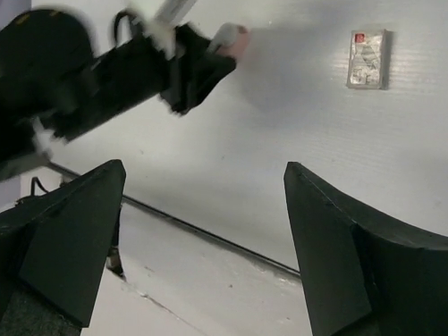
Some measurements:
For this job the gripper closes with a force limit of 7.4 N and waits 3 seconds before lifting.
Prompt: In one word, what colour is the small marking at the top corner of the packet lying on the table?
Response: Red

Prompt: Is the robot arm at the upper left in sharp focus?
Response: No, the arm at the upper left looks blurry.

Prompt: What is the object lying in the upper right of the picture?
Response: It is a small, pale rectangular packet that looks shiny and wrapped.

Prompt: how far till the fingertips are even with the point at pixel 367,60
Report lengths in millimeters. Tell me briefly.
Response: Roughly 173 millimeters ahead of the tips.

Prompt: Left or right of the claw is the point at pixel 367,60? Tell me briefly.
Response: That's right.

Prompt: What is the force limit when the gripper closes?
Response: 7.4 N

